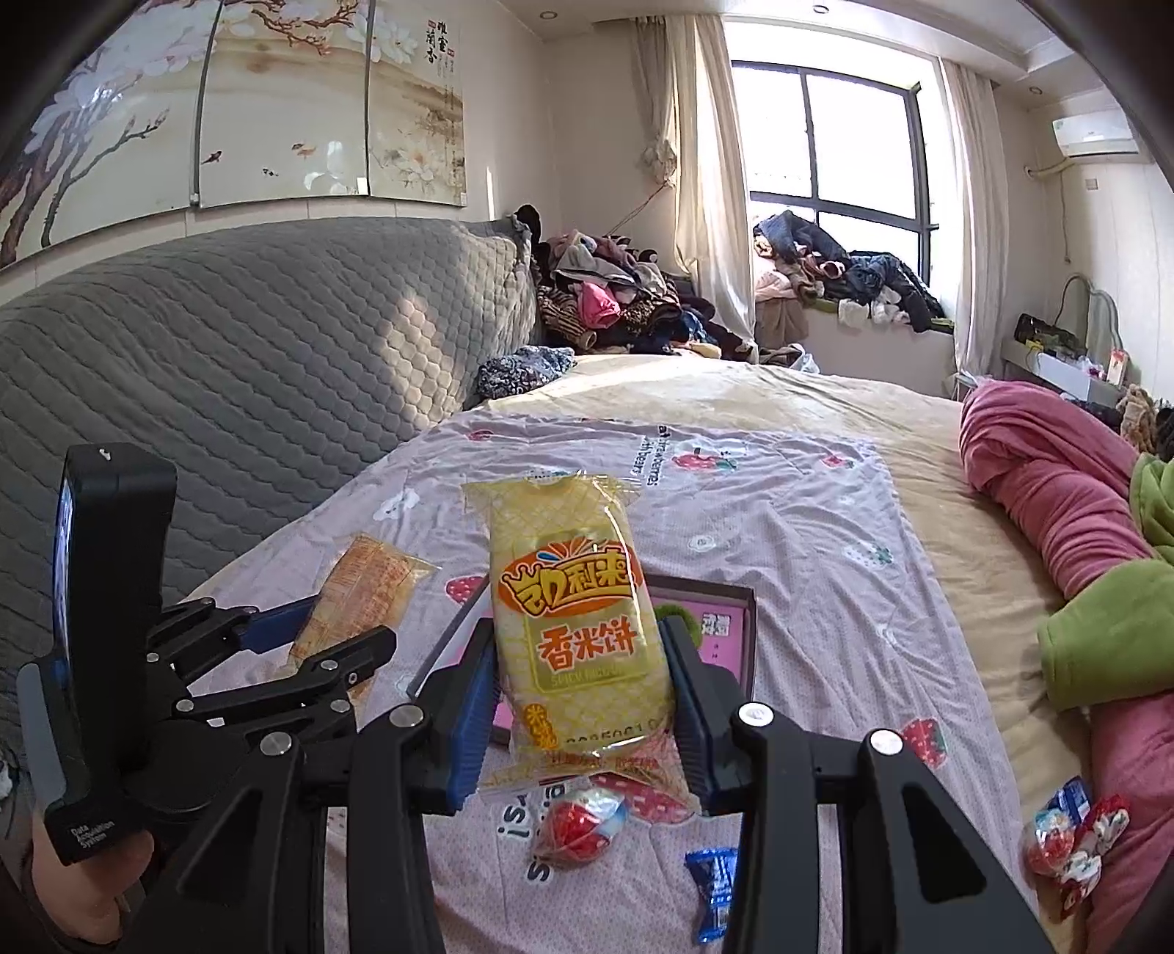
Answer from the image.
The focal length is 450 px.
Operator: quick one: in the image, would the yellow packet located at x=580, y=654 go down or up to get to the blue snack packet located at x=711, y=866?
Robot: Down.
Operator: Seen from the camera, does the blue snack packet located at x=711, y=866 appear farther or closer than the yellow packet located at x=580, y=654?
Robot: Farther.
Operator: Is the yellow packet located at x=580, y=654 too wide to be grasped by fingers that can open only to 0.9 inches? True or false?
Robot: True.
